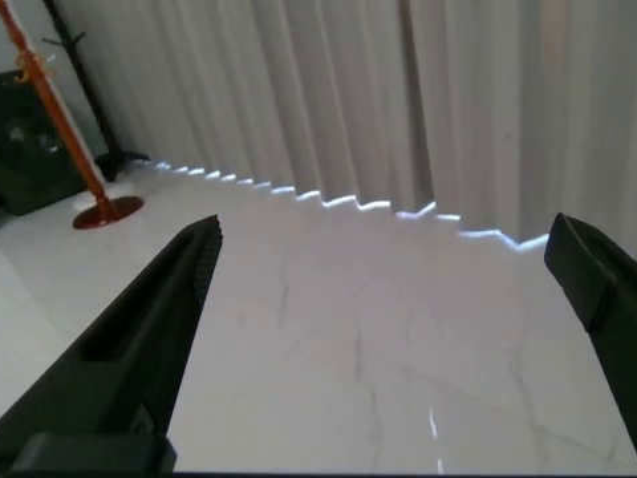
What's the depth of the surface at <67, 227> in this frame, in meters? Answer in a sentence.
From where the picture was taken, the surface at <67, 227> is about 2.387 m away.
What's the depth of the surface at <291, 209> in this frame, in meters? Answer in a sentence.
From where the picture was taken, the surface at <291, 209> is about 1.978 m away.
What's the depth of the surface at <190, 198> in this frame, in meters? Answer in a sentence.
From where the picture was taken, the surface at <190, 198> is about 2.367 m away.
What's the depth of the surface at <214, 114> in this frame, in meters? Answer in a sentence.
From where the picture was taken, the surface at <214, 114> is about 2.322 m away.
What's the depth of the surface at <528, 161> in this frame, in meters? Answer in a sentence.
From where the picture was taken, the surface at <528, 161> is about 1.283 m away.
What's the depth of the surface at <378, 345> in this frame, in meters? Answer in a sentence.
From where the picture was taken, the surface at <378, 345> is about 1.149 m away.
